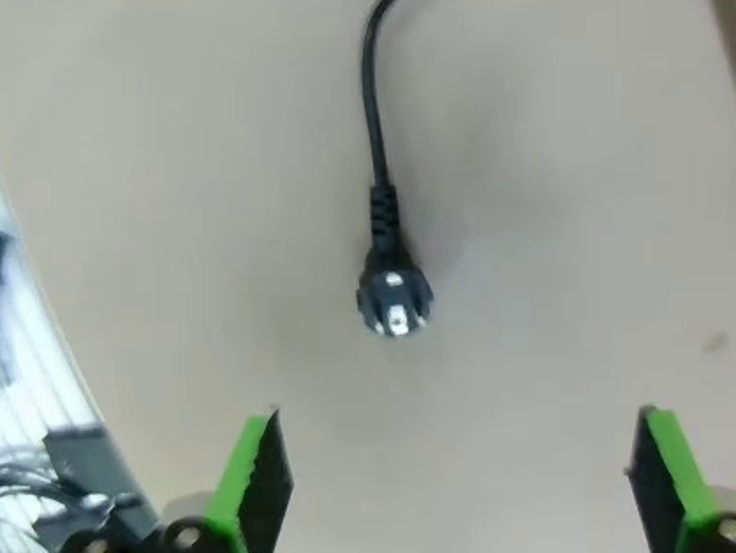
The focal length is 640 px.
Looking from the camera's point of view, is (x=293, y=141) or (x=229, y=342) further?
(x=229, y=342)

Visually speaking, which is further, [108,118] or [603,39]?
[108,118]

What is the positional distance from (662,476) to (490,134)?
0.742 feet

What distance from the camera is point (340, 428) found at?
13.73 inches

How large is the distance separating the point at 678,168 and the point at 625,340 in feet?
0.32

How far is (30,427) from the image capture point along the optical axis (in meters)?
0.53

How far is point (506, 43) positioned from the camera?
29.4cm

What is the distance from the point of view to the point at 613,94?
29.6cm

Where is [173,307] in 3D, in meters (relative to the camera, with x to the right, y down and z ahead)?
(-0.106, 0.017, 0.336)

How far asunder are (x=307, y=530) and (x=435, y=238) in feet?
0.64

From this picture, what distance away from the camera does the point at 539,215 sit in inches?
12.38

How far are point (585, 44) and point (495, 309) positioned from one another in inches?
5.67

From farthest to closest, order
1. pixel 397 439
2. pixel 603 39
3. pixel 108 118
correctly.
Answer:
pixel 397 439
pixel 108 118
pixel 603 39

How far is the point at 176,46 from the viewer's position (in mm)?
303

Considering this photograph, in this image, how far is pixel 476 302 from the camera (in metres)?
0.33

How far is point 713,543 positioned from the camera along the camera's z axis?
83mm

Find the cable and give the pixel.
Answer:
[372,113]

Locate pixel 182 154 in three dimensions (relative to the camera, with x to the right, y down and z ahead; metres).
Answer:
(-0.097, -0.062, 0.316)
